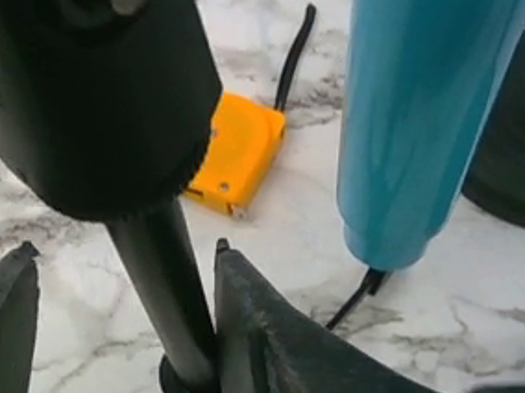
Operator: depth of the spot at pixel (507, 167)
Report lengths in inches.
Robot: The picture puts the spot at pixel (507, 167) at a depth of 13.8 inches.
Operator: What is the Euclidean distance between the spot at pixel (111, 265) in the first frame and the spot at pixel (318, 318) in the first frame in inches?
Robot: A string stretched from the spot at pixel (111, 265) in the first frame to the spot at pixel (318, 318) in the first frame would measure 3.9 inches.
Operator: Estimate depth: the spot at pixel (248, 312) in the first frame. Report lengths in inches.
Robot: The distance between the lens and the spot at pixel (248, 312) in the first frame is 4.4 inches.
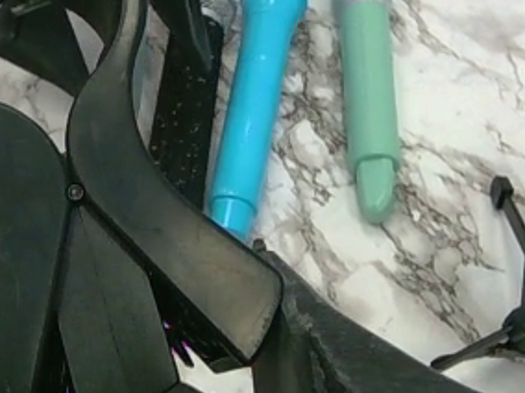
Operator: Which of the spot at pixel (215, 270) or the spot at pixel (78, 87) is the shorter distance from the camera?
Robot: In the comparison between the spot at pixel (215, 270) and the spot at pixel (78, 87), the closer to the camera is the spot at pixel (215, 270).
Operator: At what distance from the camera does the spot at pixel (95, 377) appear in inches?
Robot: The spot at pixel (95, 377) sits 4.3 inches from the camera.
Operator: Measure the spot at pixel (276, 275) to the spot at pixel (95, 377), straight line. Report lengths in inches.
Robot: The straight-line distance between the spot at pixel (276, 275) and the spot at pixel (95, 377) is 1.3 inches.
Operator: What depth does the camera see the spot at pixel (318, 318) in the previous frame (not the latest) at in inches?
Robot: From the lens, the spot at pixel (318, 318) in the previous frame (not the latest) is about 13.0 inches away.
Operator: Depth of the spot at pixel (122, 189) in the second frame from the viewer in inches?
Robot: From the lens, the spot at pixel (122, 189) in the second frame is about 4.6 inches away.
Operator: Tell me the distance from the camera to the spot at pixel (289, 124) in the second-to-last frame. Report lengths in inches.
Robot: The spot at pixel (289, 124) in the second-to-last frame sits 14.9 inches from the camera.
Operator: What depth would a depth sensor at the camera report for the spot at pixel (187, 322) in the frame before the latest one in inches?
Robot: The picture puts the spot at pixel (187, 322) in the frame before the latest one at a depth of 5.1 inches.
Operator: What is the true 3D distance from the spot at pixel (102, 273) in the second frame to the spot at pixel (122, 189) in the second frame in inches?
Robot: In the real scene, the spot at pixel (102, 273) in the second frame and the spot at pixel (122, 189) in the second frame are separated by 0.6 inches, point to point.
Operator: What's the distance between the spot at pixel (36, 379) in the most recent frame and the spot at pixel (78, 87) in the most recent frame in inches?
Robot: distance from the spot at pixel (36, 379) in the most recent frame to the spot at pixel (78, 87) in the most recent frame is roughly 15.0 inches
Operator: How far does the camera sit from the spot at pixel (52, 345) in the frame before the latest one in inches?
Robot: The spot at pixel (52, 345) in the frame before the latest one is at a depth of 12.8 inches.
